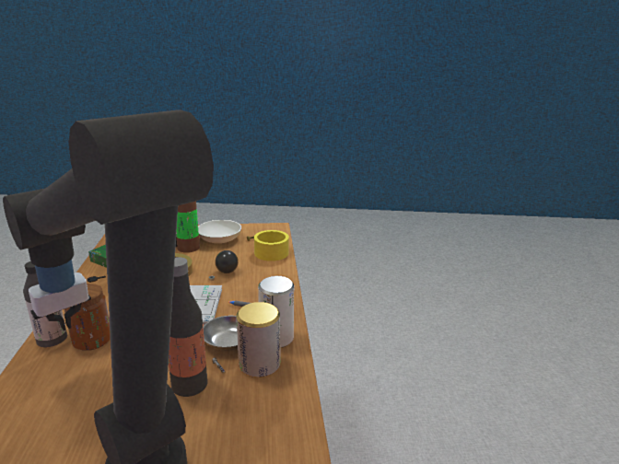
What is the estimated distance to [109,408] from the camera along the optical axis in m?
0.553

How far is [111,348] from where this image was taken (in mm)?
475

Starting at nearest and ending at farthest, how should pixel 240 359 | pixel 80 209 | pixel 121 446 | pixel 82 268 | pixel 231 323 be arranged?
pixel 80 209, pixel 121 446, pixel 240 359, pixel 231 323, pixel 82 268

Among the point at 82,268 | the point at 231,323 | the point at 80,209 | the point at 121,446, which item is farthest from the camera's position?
the point at 82,268

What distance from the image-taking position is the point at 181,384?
739 millimetres

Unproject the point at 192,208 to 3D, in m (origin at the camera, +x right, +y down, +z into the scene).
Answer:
(-0.304, -0.061, 1.198)

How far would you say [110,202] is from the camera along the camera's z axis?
0.324 metres

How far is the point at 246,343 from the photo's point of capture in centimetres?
76.7

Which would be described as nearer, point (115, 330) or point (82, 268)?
point (115, 330)

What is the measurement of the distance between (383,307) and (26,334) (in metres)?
1.749

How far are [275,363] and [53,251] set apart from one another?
0.394m

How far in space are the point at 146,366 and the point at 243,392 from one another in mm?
318

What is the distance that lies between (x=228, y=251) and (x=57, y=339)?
410mm

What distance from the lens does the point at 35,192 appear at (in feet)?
2.102

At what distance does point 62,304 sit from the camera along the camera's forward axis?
0.724 meters

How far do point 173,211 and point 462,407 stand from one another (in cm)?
172.9

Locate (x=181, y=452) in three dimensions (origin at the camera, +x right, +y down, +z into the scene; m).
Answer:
(-0.169, 0.292, 0.608)

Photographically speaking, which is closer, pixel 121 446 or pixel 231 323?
pixel 121 446

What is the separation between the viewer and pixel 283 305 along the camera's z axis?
0.831m

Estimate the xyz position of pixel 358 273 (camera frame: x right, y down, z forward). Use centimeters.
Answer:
(29.2, 25.1, 277.5)

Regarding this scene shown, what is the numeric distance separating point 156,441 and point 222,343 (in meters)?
0.320

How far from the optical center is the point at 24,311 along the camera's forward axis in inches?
91.47
